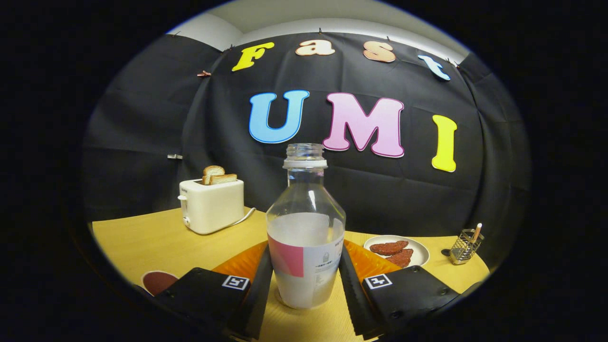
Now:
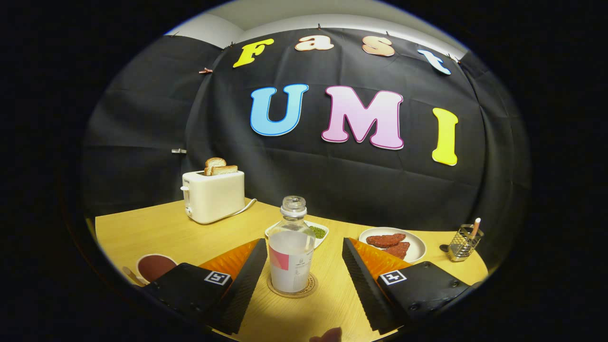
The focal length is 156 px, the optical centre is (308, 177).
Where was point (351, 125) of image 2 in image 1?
[352, 133]
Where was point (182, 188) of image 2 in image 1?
[180, 197]
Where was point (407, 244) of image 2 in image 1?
[411, 250]
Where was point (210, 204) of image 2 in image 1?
[209, 213]
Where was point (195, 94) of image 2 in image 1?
[193, 98]
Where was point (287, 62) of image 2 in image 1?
[287, 67]
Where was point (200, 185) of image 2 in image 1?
[198, 194]
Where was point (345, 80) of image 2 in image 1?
[346, 86]
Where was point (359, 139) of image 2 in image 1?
[360, 148]
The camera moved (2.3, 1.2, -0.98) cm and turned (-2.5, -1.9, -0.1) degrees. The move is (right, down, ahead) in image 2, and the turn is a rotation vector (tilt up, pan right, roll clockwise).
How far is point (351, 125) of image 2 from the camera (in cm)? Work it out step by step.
In image 1: (352, 133)
Lens distortion: too large to triangulate
Estimated depth ≈ 57.0 cm
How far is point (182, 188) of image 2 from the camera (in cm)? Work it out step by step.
In image 1: (180, 197)
Lens distortion: too large to triangulate
Estimated depth ≈ 36.1 cm
